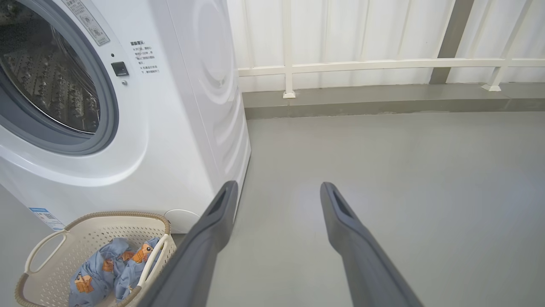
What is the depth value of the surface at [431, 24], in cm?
95.7 centimetres

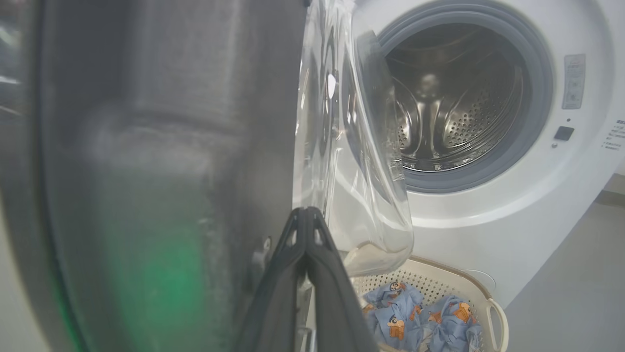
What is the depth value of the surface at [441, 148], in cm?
47.7 centimetres

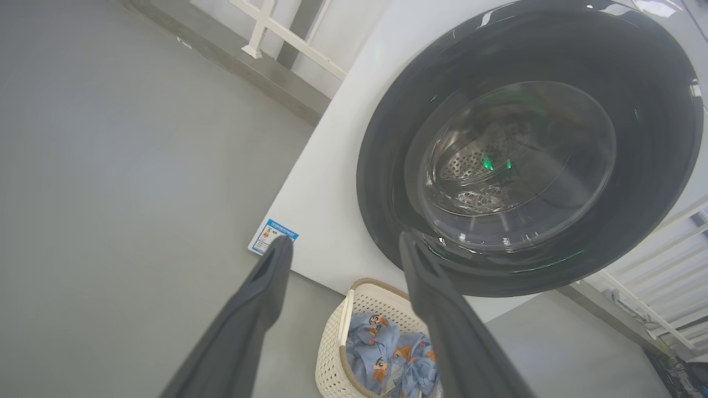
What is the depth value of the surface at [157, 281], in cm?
46.9 centimetres

